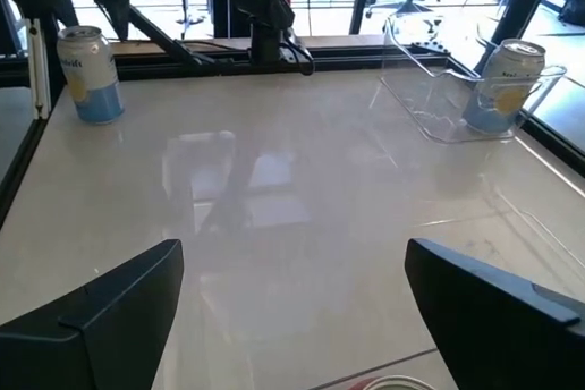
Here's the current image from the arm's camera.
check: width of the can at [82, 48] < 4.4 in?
Yes.

